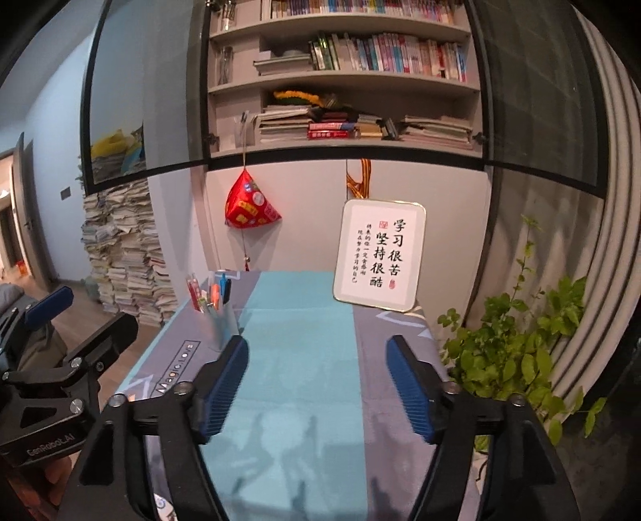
How much larger is the depth of point (148, 109) than that of point (408, 463)?
[a] 27 cm [b] 58 cm [c] 85 cm [d] 40 cm

d

Tell me the distance between the green plant near (517, 353) and the pens near (214, 294).
[a] 75 cm [b] 18 cm [c] 37 cm [d] 9 cm

a

Let me know the depth of the pens near (214, 294).
[a] 15 cm [b] 30 cm [c] 43 cm [d] 21 cm

c

Tell me how far into the scene the green plant near (517, 353) sits, measured from the camera.
[a] 25 cm [b] 48 cm [c] 175 cm [d] 92 cm

b

Please determine how far apart point (408, 463) and point (181, 243) are.
[a] 99 cm [b] 271 cm [c] 164 cm [d] 60 cm

a

